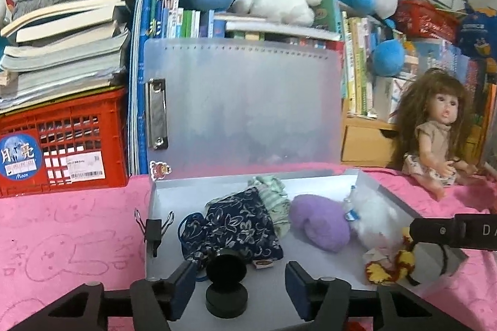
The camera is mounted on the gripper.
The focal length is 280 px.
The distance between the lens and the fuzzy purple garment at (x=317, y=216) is 0.271 m.
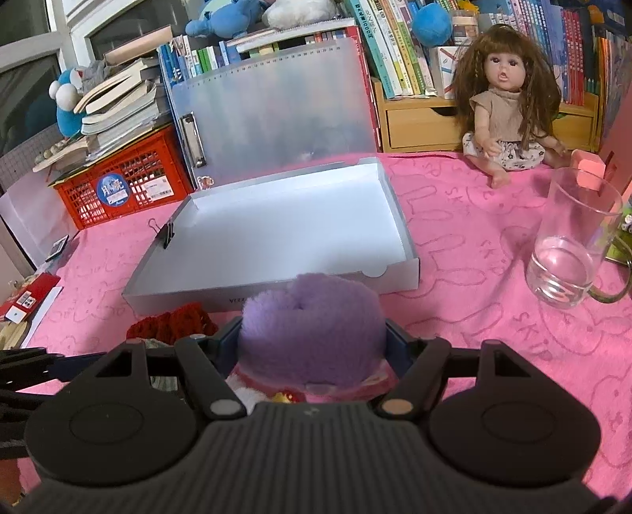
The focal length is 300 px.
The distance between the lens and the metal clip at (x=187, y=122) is 0.434 m.
